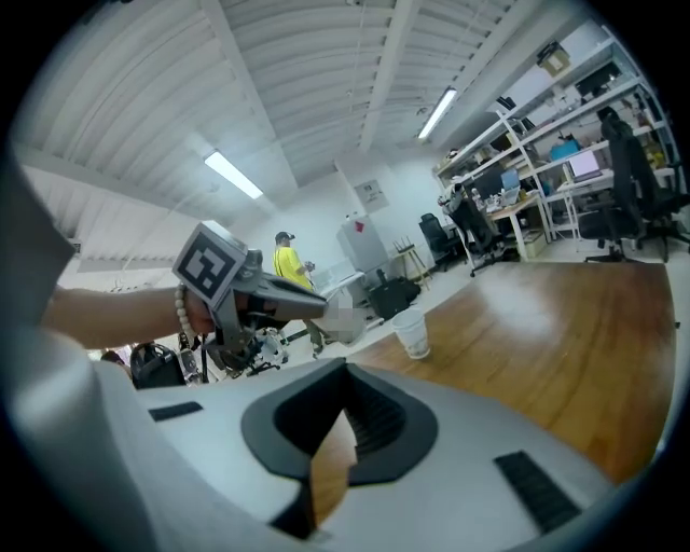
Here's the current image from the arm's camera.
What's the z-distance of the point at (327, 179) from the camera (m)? 3.00 m
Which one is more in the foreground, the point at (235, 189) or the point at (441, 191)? the point at (235, 189)
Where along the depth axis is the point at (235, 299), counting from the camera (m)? 0.16 m
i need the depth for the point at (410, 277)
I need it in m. 2.79 m
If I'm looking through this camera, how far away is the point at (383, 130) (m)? 2.51 m
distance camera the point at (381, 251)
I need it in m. 2.55 m
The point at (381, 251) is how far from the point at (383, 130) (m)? 2.43 m
